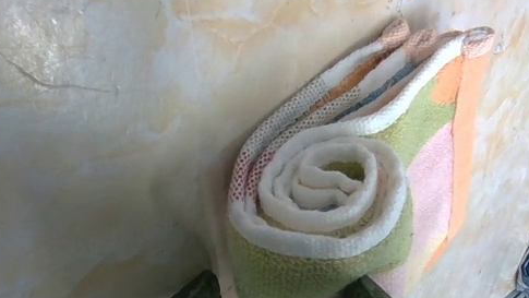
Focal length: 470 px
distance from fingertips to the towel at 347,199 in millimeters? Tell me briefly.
About 36 mm from the towel at 347,199.
